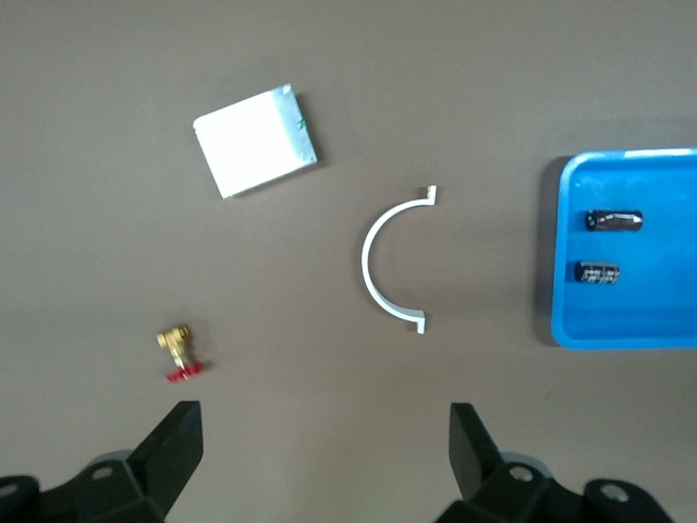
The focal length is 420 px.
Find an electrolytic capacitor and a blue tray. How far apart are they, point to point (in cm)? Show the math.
Electrolytic capacitor: at (586, 271), depth ≈ 55.6 cm
Blue tray: at (645, 311), depth ≈ 59.3 cm
Offset in the image plane ≈ 11.9 cm
Depth offset = 59.3 - 55.6 = 3.7 cm
Total distance = √(offset in the image plane² + depth offset²) = √(11.9² + 3.7²) = 12.5 cm
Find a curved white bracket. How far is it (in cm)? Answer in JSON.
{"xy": [410, 315], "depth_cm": 57.9}
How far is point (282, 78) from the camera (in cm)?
54.6
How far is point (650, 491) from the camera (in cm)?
64.7
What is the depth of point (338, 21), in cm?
53.3
